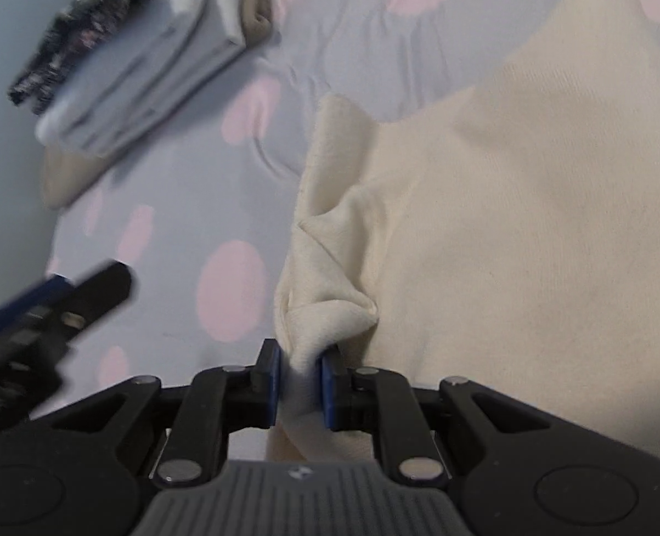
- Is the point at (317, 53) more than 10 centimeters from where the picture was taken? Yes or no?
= yes
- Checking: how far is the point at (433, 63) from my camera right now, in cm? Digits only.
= 26.4
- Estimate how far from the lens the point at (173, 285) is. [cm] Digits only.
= 39.8
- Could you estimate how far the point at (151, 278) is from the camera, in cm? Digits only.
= 43.5
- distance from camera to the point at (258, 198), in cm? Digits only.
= 34.2
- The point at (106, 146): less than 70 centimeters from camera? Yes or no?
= yes
